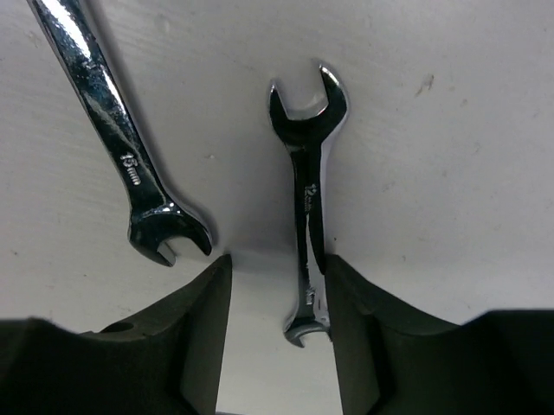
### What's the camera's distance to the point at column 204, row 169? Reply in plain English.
The point at column 204, row 169 sits about 11.9 cm away.

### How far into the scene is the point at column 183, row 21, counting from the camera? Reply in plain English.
The point at column 183, row 21 sits about 9.0 cm away.

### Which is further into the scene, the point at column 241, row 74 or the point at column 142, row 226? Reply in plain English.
Probably the point at column 142, row 226.

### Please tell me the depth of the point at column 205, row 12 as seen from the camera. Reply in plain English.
Close to 8.9 cm.

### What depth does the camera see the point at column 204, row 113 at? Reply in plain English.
It's about 10.6 cm away.

